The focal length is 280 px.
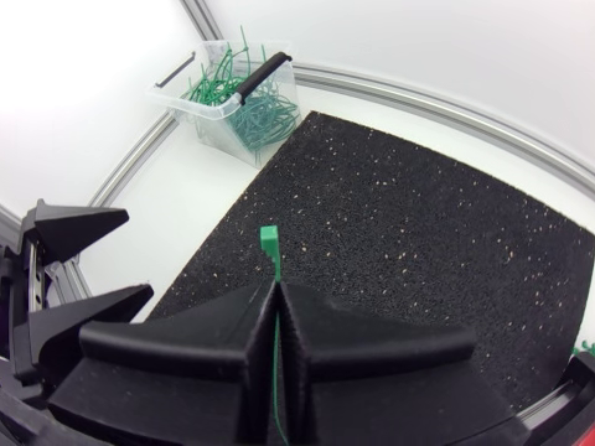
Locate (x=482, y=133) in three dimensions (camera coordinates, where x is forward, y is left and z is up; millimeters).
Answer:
(409, -337, 155)

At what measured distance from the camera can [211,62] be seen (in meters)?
0.540

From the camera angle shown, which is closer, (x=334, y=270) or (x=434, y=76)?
(x=334, y=270)

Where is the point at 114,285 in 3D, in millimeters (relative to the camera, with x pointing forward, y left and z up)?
(479, 370, -134)

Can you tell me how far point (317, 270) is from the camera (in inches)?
15.13

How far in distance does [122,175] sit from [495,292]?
80.2 centimetres

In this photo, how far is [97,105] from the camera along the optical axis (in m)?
0.502

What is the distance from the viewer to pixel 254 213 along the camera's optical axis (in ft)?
1.495

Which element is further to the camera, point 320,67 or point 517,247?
point 320,67

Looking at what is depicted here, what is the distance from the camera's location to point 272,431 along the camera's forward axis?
0.291 metres

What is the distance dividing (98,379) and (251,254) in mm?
394

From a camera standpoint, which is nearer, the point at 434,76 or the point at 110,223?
the point at 110,223

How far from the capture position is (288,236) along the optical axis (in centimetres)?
42.1

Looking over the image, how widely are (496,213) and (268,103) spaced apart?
40.1cm

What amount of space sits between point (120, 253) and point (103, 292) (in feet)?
0.317

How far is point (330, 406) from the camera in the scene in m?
0.033

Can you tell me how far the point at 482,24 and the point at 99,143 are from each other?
82.7cm

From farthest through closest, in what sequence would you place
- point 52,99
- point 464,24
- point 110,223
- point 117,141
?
1. point 117,141
2. point 52,99
3. point 464,24
4. point 110,223

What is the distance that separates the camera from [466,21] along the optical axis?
11.39 inches

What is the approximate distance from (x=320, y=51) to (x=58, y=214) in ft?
1.914

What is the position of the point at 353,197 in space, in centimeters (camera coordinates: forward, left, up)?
(42.1, -8.6, 3.8)

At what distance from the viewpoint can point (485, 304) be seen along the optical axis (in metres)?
0.298

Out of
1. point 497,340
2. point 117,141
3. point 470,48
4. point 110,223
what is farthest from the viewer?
point 117,141
